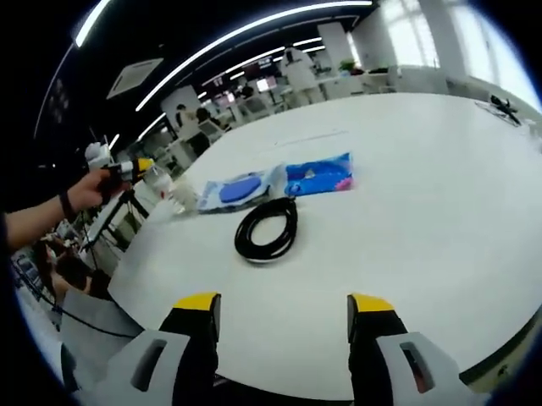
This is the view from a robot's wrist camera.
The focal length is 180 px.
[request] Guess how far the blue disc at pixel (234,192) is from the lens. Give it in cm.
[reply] The camera is 39.5 centimetres from the blue disc at pixel (234,192).
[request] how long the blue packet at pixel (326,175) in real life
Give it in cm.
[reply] I'd say 12.5 centimetres.
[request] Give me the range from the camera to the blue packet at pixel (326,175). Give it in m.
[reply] Its depth is about 0.323 metres.
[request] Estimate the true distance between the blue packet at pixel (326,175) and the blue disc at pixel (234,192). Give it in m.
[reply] 0.204 metres
